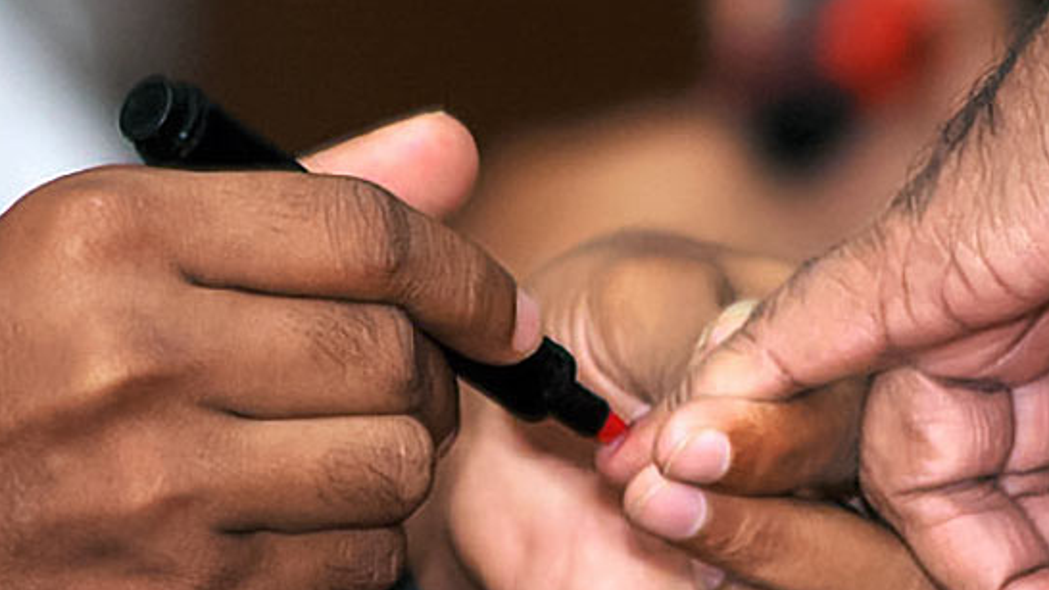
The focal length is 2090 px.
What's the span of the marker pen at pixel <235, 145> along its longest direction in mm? 112 mm
